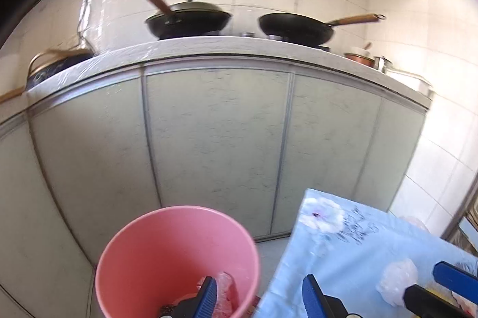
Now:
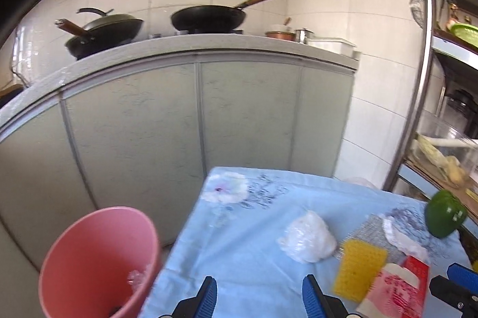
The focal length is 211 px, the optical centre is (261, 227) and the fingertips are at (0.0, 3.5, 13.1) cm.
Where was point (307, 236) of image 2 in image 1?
[405, 282]
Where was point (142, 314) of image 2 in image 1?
out of view
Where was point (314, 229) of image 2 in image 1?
[411, 278]
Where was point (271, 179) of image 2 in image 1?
[363, 215]
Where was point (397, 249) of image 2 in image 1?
[456, 302]
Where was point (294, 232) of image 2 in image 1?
[395, 277]
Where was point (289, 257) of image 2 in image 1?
[382, 297]
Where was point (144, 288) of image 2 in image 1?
[245, 309]
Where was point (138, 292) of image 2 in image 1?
[238, 312]
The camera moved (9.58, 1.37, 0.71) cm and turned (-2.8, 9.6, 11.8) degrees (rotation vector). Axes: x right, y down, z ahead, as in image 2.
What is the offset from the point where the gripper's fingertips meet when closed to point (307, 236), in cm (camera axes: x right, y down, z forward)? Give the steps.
In image 1: (405, 282)
Lens distortion: too large to triangulate
Estimated depth ~ 22.5 cm
Right of the camera = (x - centre x) * depth / focal length = (307 - 261) * 22.5 / 211 = 4.9 cm
Down from the camera = (y - centre y) * depth / focal length = (236 - 227) * 22.5 / 211 = 1.0 cm
Offset = (right, down, depth) - fingertips = (4.9, 1.0, 22.5) - (0.0, 3.5, 13.1) = (4.9, -2.5, 9.4) cm
Between the fingers? no
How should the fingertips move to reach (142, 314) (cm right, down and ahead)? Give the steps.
In image 1: out of view, so can't triangulate
Estimated depth ~ 17.9 cm
Right of the camera ~ -12.3 cm
Down from the camera ~ 9.0 cm
Offset = (right, down, depth) - fingertips = (-12.3, 9.0, 17.9) - (0.0, 3.5, 13.1) = (-12.3, 5.5, 4.8) cm
Between the fingers? no
